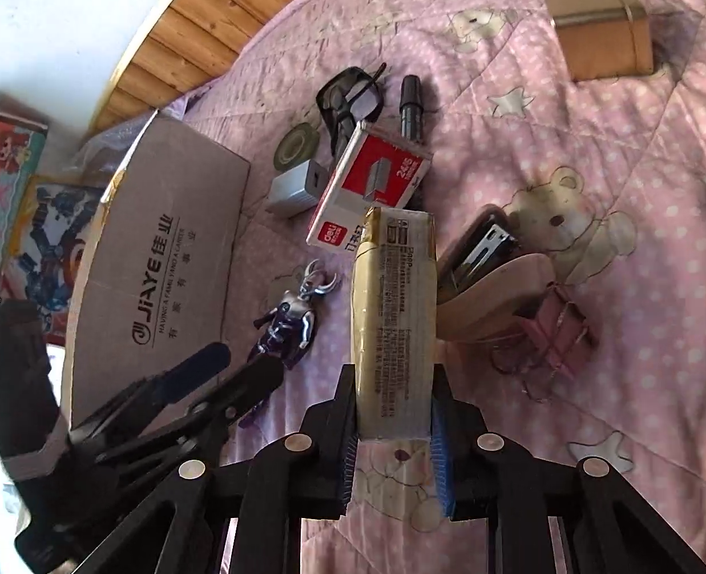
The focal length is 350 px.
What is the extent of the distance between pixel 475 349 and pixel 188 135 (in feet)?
1.005

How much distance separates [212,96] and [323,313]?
614mm

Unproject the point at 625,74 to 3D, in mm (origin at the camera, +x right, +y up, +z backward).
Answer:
(140, 114, -118)

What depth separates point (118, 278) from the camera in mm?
219

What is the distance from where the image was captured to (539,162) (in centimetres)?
14.6

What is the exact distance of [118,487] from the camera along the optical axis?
9.5 centimetres

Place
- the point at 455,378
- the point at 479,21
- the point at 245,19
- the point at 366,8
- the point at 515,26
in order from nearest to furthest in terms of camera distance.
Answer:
the point at 455,378 < the point at 515,26 < the point at 479,21 < the point at 366,8 < the point at 245,19

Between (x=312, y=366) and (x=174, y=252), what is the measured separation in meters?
0.154

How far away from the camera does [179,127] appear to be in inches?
10.99

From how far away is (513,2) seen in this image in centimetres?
18.3

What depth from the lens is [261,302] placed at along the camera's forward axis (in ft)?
0.847

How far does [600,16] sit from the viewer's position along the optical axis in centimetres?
9.6

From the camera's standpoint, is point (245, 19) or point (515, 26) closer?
point (515, 26)

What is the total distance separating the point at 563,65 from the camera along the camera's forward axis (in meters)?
0.147

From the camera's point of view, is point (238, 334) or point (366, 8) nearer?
point (238, 334)

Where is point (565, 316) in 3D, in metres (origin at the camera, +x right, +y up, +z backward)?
(0.076, -0.011, -0.110)

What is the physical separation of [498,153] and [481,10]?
157 millimetres

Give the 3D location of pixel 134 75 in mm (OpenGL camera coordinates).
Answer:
(-526, 485, -596)

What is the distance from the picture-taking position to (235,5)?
484 mm

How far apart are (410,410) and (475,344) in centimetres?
6.4

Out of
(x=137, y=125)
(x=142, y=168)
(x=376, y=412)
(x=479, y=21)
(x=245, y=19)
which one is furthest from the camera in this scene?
(x=137, y=125)

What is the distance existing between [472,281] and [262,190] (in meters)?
0.238
